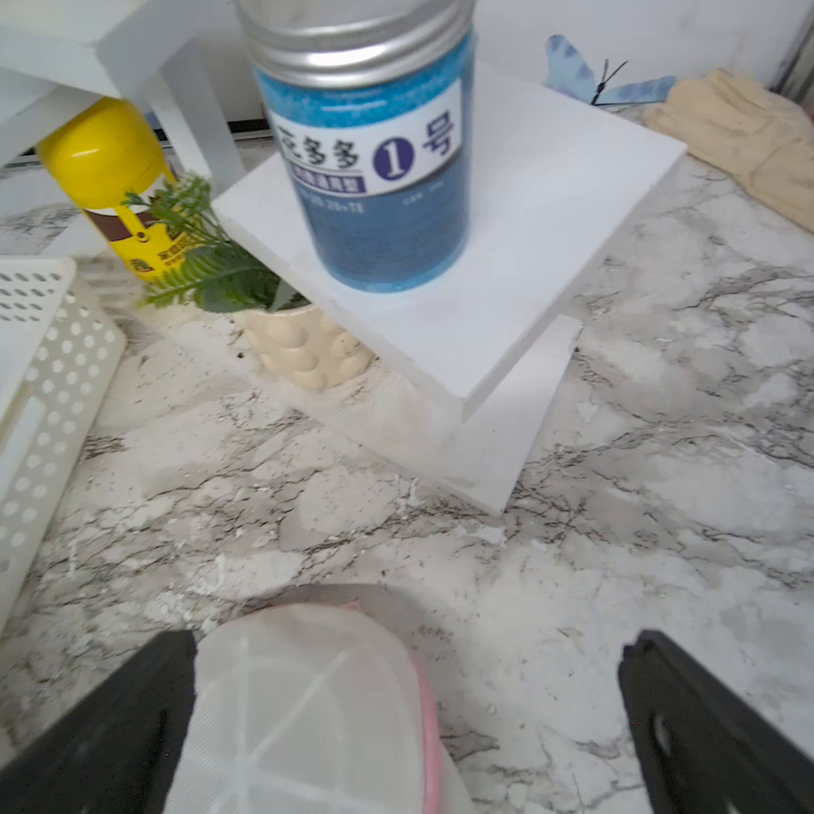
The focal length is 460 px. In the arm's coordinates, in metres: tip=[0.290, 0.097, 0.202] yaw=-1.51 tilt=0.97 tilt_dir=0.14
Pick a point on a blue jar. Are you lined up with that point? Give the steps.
Blue jar: pixel (369, 170)
Spot straight below the gripper: (437, 669)
Offset right in the image ~ -0.006 m
Offset up in the image ~ 0.113 m
Image right, in the arm's axes = (cos(yaw), sin(yaw)) = (cos(-1.51), sin(-1.51)) = (0.061, -0.998)
Image up, in the arm's axes = (-sin(yaw), cos(yaw)) = (0.998, 0.061)
Move = offset right * image right + offset up * image up = -0.006 * (0.061, -0.998) + 0.113 * (0.998, 0.061) = (0.112, 0.013) m
New position = tip + move = (0.290, 0.097) + (0.112, 0.013) = (0.402, 0.110) m
Length of the move = sqrt(0.112**2 + 0.013**2) = 0.113 m
Lined up (within 0.02 m)? 0.113 >= 0.02, so no
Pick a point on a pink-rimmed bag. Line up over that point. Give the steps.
Pink-rimmed bag: pixel (305, 719)
Spot straight below the gripper: (437, 669)
Offset right in the image ~ -0.057 m
Offset up in the image ~ -0.019 m
Image right, in the arm's axes = (cos(yaw), sin(yaw)) = (cos(-1.51), sin(-1.51)) = (0.061, -0.998)
Image up, in the arm's axes = (-sin(yaw), cos(yaw)) = (0.998, 0.061)
Move = offset right * image right + offset up * image up = -0.057 * (0.061, -0.998) + (-0.019) * (0.998, 0.061) = (-0.022, 0.056) m
New position = tip + move = (0.290, 0.097) + (-0.022, 0.056) = (0.268, 0.153) m
Length of the move = sqrt((-0.022)**2 + 0.056**2) = 0.060 m
Lined up already (within 0.02 m)? 0.060 >= 0.02, so no
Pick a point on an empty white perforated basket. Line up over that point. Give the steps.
Empty white perforated basket: pixel (20, 434)
Spot straight below the gripper: (437, 669)
Offset right in the image ~ -0.257 m
Offset up in the image ~ 0.121 m
Image right, in the arm's axes = (cos(yaw), sin(yaw)) = (cos(-1.51), sin(-1.51)) = (0.061, -0.998)
Image up, in the arm's axes = (-sin(yaw), cos(yaw)) = (0.998, 0.061)
Move = offset right * image right + offset up * image up = -0.257 * (0.061, -0.998) + 0.121 * (0.998, 0.061) = (0.105, 0.264) m
New position = tip + move = (0.290, 0.097) + (0.105, 0.264) = (0.395, 0.361) m
Length of the move = sqrt(0.105**2 + 0.264**2) = 0.284 m
Lined up already (within 0.02 m)? 0.284 >= 0.02, so no
